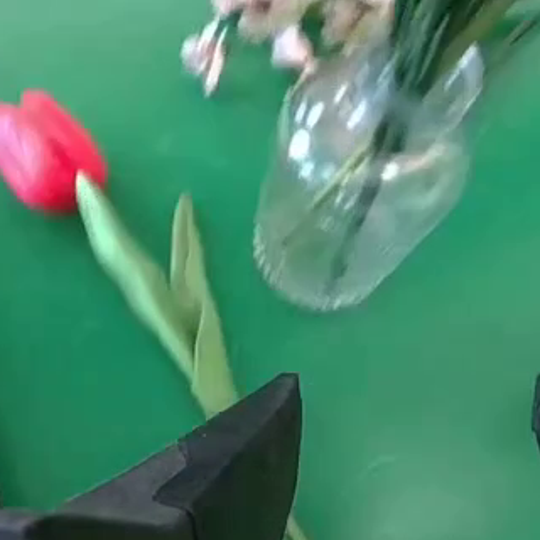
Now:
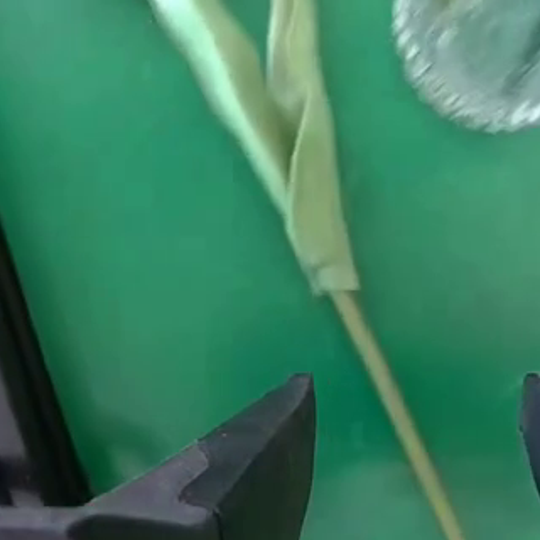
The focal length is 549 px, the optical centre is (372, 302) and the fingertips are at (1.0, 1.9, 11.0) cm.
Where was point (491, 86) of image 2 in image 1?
[317, 287]
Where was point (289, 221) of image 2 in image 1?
[194, 382]
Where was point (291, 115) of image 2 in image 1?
[191, 315]
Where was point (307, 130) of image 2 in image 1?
[204, 322]
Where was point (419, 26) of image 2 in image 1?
[270, 256]
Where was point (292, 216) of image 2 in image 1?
[196, 377]
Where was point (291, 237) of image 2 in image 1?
[195, 391]
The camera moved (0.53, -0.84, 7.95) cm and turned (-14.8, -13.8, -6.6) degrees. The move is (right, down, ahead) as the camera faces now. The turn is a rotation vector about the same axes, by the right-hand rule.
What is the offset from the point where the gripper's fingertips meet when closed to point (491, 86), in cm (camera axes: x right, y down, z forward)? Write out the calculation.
In image 1: (317, 287)
Lens distortion: small
With the camera's turn undone = (317, 287) rotated by (14.8, 13.8, 6.6) degrees = (462, 141)
Disparity in y = 141 - 86 = 55 px
Pixels from centre = 141 - 302 = -161 px
Depth = (focal length · move down - pixels from centre · move ahead) / disparity = (549 · (-0.84) - (-161) · 7.95) / 55 = (-461.16 - (-1279.95)) / 55 = 818.79 / 55 = 14.9 cm
Right of the camera = (x - centre x) · depth / focal length = (491 - 372) · 14.9 / 549 = 3.2 cm
Down from the camera = (y - centre y) · depth / focal length = (86 - 302) · 14.9 / 549 = -5.9 cm
Offset = (right, down, depth) - fingertips = (3.2, -5.9, 14.9) - (1.0, 1.9, 11.0) = (2.2, -7.8, 3.9) cm
Between the fingers? no
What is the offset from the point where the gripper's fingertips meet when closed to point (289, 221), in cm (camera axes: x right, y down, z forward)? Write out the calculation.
In image 1: (194, 382)
Lens distortion: small
With the camera's turn undone = (194, 382) rotated by (14.8, 13.8, 6.6) degrees = (333, 226)
Disparity in x = 333 - 289 = 44 px
Pixels from centre = 333 - 372 = -39 px
Depth = (focal length · move right - pixels from centre · move ahead) / disparity = (549 · 0.53 - (-39) · 7.95) / 44 = (290.97 - (-310.05)) / 44 = 601.02 / 44 = 13.7 cm
Right of the camera = (x - centre x) · depth / focal length = (289 - 372) · 13.7 / 549 = -2.1 cm
Down from the camera = (y - centre y) · depth / focal length = (221 - 302) · 13.7 / 549 = -2.0 cm
Offset = (right, down, depth) - fingertips = (-2.1, -2.0, 13.7) - (1.0, 1.9, 11.0) = (-3.1, -3.9, 2.7) cm
Between the fingers? no
